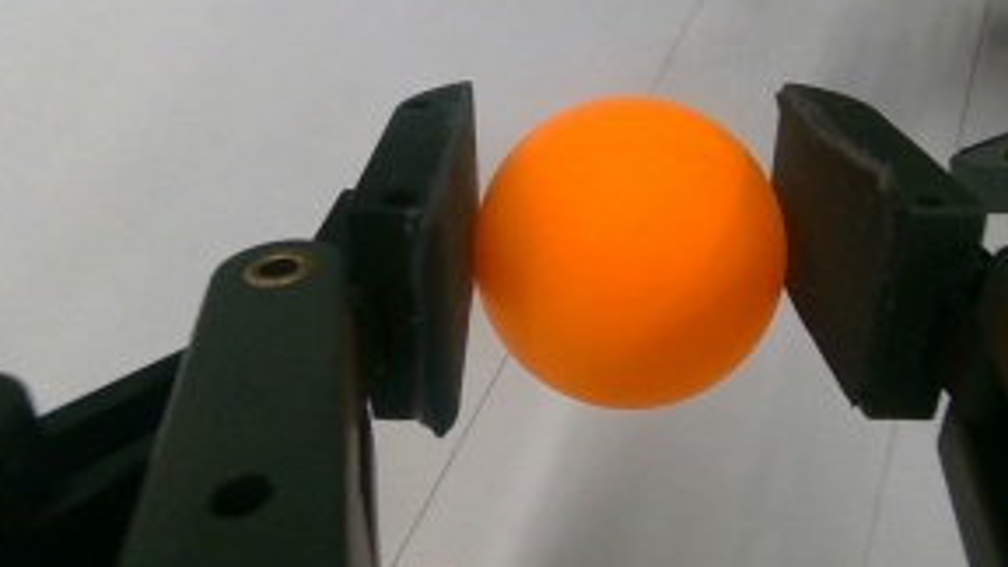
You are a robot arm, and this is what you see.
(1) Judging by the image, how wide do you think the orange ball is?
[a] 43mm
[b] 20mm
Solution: a
